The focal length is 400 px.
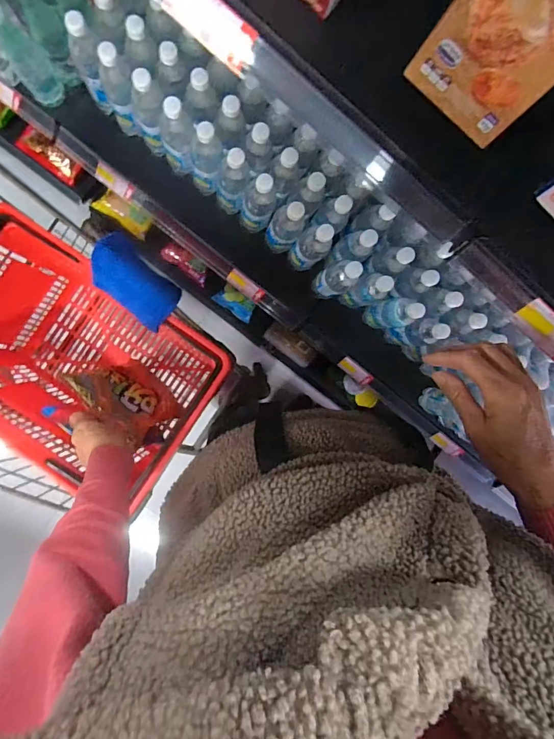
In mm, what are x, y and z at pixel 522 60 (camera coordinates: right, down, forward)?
(200, -251, 325)

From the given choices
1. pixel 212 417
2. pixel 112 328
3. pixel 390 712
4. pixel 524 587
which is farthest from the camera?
pixel 212 417

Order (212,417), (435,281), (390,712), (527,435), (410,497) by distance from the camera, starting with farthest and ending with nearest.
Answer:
(212,417) > (435,281) > (527,435) > (410,497) > (390,712)

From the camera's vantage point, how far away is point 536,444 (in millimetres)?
328

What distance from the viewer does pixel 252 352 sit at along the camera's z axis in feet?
4.308

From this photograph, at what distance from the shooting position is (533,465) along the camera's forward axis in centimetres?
32.7

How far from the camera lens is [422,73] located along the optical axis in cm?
36.2

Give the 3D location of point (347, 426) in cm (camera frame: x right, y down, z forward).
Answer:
(7.7, 6.2, 43.9)

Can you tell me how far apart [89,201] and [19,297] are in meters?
0.503

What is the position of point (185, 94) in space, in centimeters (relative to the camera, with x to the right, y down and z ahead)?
(-16.6, -50.1, 72.8)

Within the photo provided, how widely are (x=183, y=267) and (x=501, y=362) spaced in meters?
0.976

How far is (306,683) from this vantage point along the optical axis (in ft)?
0.402

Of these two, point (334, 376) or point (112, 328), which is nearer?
point (112, 328)

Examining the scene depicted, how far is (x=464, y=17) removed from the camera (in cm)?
32.3

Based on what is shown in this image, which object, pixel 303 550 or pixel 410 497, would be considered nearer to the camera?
pixel 303 550

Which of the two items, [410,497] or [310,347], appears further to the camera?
[310,347]

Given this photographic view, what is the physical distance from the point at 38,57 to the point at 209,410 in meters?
0.859

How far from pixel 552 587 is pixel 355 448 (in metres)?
0.183

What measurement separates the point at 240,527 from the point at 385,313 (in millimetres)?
689

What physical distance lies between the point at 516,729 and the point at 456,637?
0.038 metres

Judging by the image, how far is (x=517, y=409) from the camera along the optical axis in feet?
1.064

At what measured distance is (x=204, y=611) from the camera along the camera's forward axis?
0.172 metres

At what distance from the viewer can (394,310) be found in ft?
2.793
